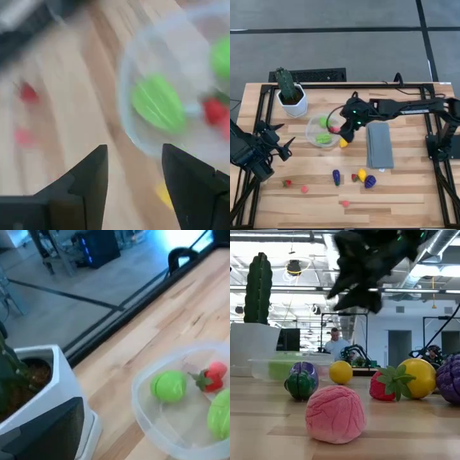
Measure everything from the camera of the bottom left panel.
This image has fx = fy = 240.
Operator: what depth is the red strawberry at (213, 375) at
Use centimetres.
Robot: ~35 centimetres
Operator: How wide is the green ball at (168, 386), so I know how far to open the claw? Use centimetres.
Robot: ~5 centimetres
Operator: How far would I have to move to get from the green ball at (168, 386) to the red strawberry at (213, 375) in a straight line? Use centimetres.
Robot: ~7 centimetres
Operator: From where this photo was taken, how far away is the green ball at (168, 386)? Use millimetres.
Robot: ~339 millimetres
